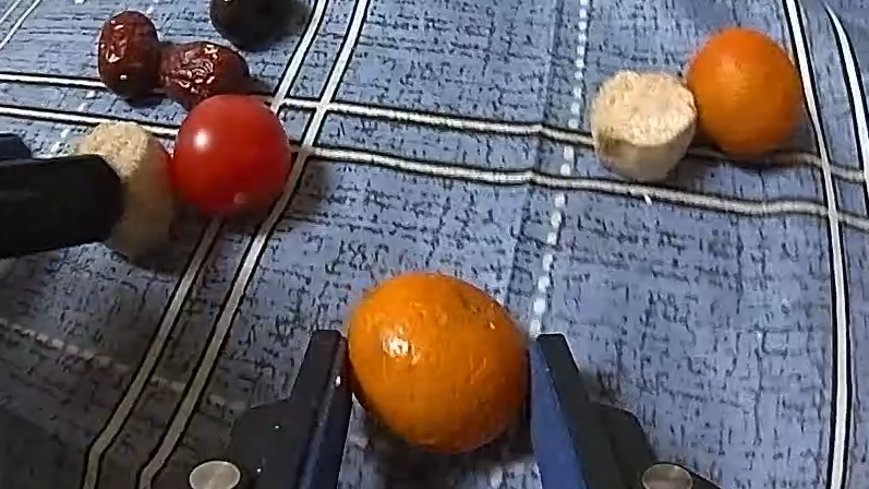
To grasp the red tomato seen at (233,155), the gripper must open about 3.0 centimetres.
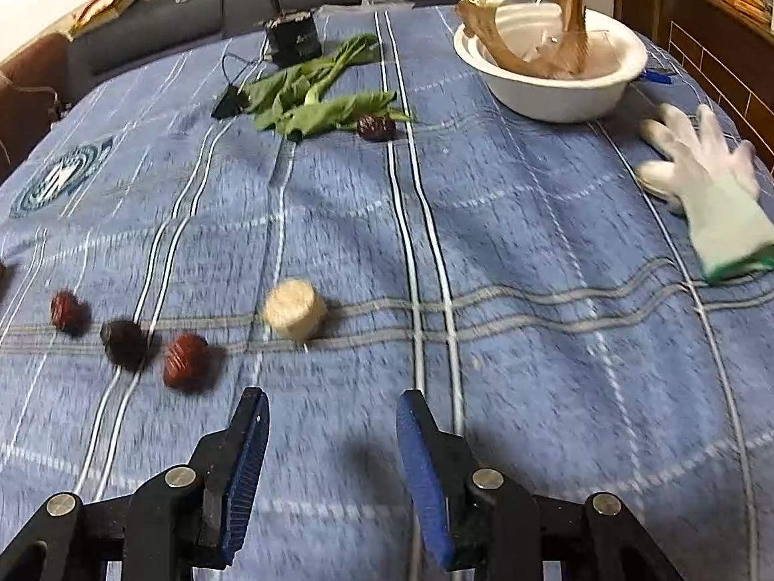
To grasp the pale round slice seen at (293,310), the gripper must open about 2.9 centimetres.
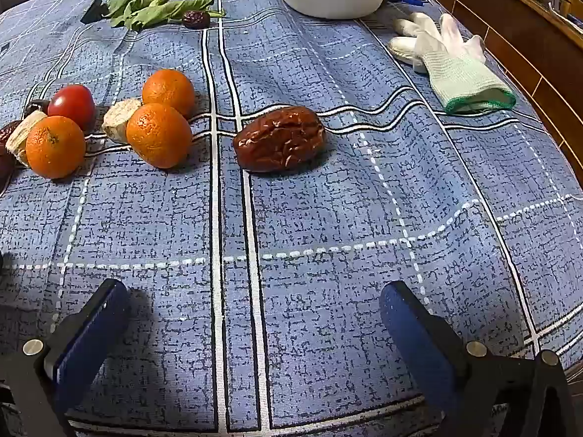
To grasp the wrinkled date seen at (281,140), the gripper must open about 2.8 centimetres.
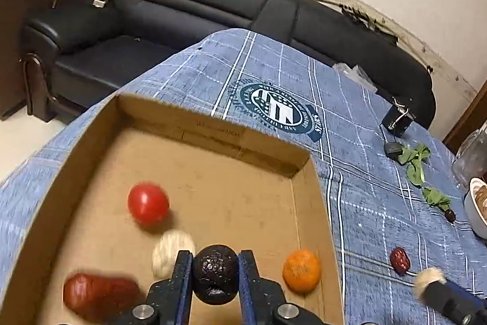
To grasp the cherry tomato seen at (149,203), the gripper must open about 2.9 centimetres.
